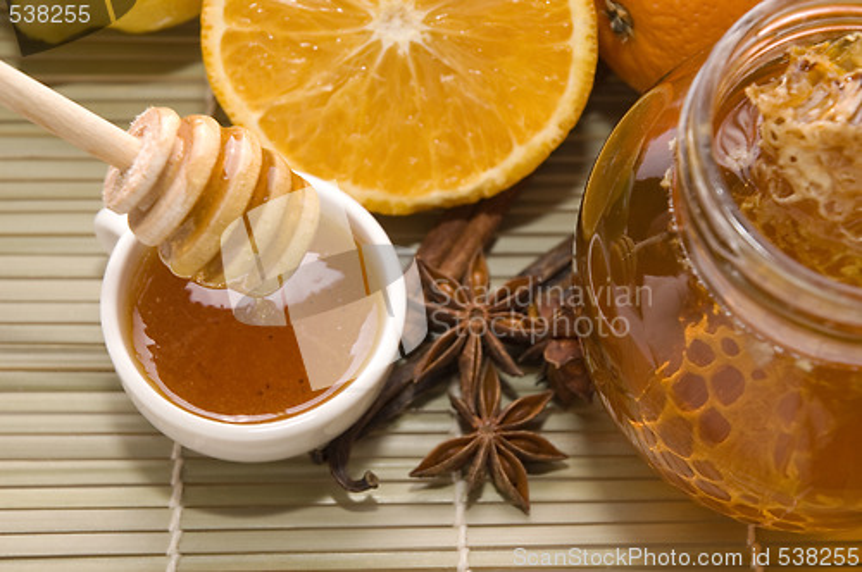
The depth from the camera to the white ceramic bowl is 29.6 cm.
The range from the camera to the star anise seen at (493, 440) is 31.8 cm.
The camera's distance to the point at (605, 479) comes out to 32.1 cm.
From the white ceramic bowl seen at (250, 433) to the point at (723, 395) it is 8.6 cm.
